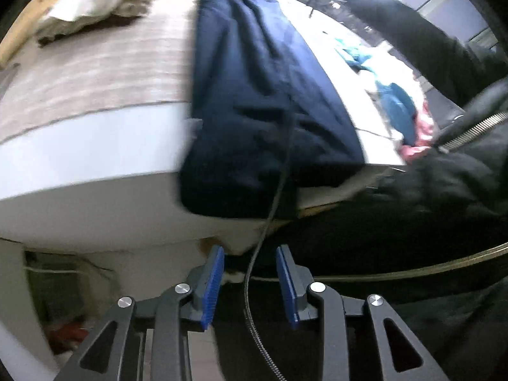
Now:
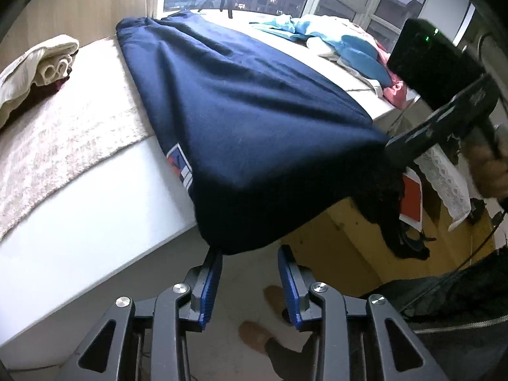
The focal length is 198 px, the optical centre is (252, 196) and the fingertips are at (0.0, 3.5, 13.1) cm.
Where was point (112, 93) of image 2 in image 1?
[174, 52]
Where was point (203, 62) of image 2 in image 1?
[251, 57]
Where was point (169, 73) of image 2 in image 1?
[219, 55]
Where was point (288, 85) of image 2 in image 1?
[302, 106]
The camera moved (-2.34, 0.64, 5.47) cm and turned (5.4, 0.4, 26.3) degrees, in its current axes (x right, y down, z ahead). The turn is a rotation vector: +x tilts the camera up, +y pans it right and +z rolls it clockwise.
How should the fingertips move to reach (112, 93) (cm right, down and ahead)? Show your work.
In image 1: (174, 52)
Lens distortion: too large to triangulate
Depth by eye ≈ 15.9 cm
Right of the camera ≈ -15.8 cm
Down from the camera ≈ -11.8 cm
From the fingertips = (right, down, depth) − fingertips = (-15.8, -11.8, 15.9) − (0.0, 3.5, 13.1) = (-15.8, -15.3, 2.8) cm
If I closed now, would that point be between the fingertips? no
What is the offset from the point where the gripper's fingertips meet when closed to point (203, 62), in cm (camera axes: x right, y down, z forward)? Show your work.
In image 1: (251, 57)
Lens distortion: large, but it has little effect on this depth
Without the rotation = (251, 57) rotated by (-5.4, -0.4, -26.3) degrees = (196, 97)
Disparity in y = 97 − 62 = 35 px
Pixels from centre = 97 − 196 = -99 px
Depth = (focal length × move down − pixels from centre × move ahead) / disparity = (198 × 0.64 − (-99) × 5.47) / 35 = (126.72 − (-541.53)) / 35 = 668.25 / 35 = 19.1 cm
Right of the camera ≈ -5.8 cm
Down from the camera ≈ -16.0 cm
From the fingertips = (right, down, depth) − fingertips = (-5.8, -16.0, 19.1) − (0.0, 3.5, 13.1) = (-5.8, -19.5, 6.0) cm
If I closed now, would that point be between the fingertips? no
